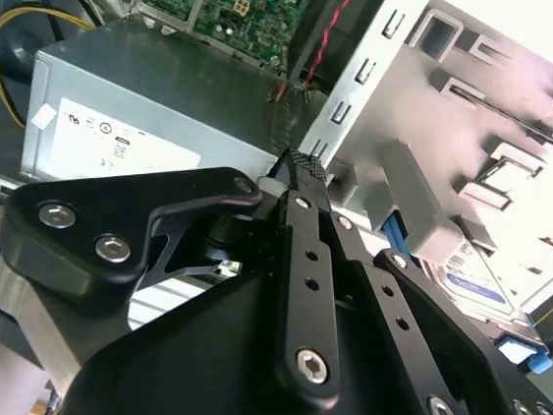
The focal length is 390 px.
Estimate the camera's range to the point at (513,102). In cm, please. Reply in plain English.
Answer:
The z-distance from the camera to the point at (513,102) is 34.5cm.
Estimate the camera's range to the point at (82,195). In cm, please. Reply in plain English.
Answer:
The z-distance from the camera to the point at (82,195) is 8.2cm.
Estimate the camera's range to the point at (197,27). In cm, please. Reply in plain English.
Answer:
The z-distance from the camera to the point at (197,27) is 30.6cm.
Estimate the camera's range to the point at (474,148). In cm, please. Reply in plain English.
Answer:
The z-distance from the camera to the point at (474,148) is 37.0cm.
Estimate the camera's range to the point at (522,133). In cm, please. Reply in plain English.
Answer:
The z-distance from the camera to the point at (522,133) is 36.0cm.
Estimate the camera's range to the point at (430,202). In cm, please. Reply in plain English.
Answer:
The z-distance from the camera to the point at (430,202) is 28.4cm.
